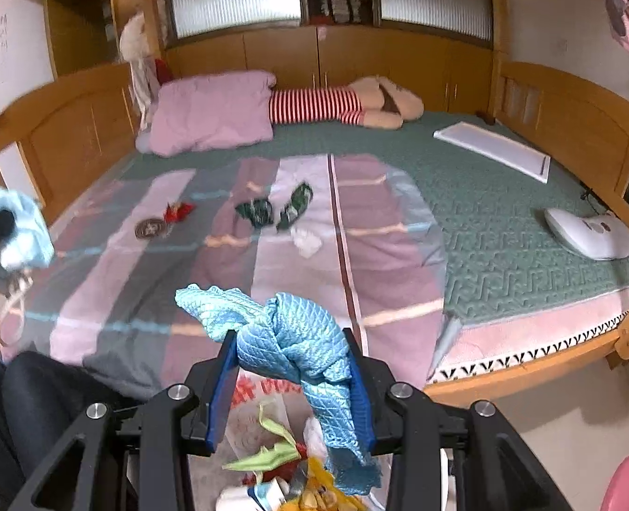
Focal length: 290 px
[request] Given the red wrapper near column 176, row 211 and the white board near column 491, row 148, return the one farther from the camera.
[reply] The white board
[request] Is the white tissue wad near column 307, row 242 in excess of 300 mm from the lens? Return a boolean.
[reply] True
[request] depth from camera for the open white trash bag near column 290, row 489
[mm]
[reply] Roughly 249 mm
[request] how far away is the surface at column 154, row 55 from the camera in this shot
[mm]
[reply] Roughly 1094 mm
[request] What's the distance from my viewpoint to the surface at column 530, row 214? [mm]
[reply] Roughly 602 mm
